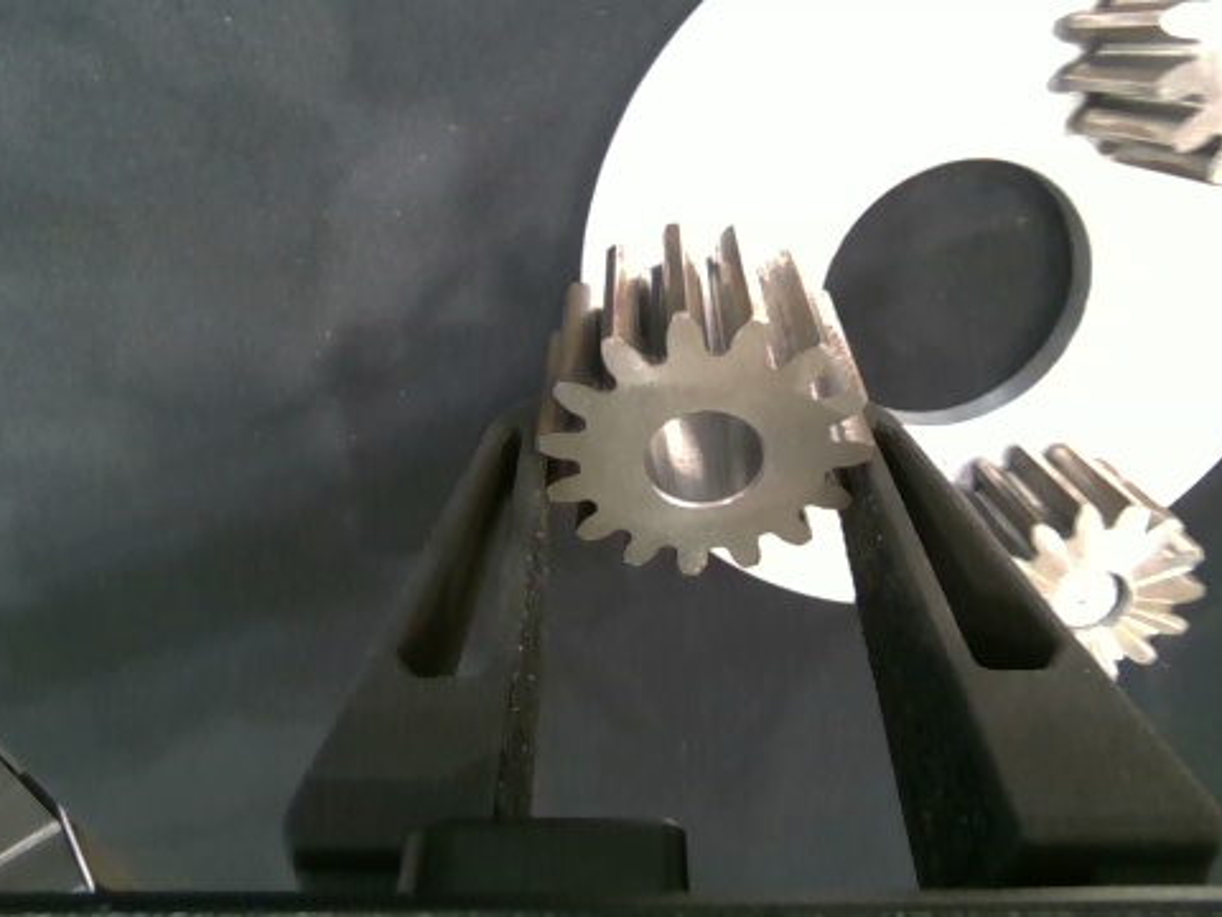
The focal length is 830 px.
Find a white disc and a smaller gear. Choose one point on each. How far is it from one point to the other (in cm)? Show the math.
White disc: at (813, 100), depth ~ 13.8 cm
Smaller gear: at (1106, 556), depth ~ 14.4 cm
Offset across the image ~ 9.3 cm
Depth offset = 14.4 - 13.8 = 0.6 cm
Straight-line distance = sqrt(offset across the image**2 + depth offset**2) = sqrt(9.3**2 + 0.6**2) = 9.3 cm
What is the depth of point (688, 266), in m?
0.102
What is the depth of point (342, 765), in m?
0.068
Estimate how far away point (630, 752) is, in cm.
21.2
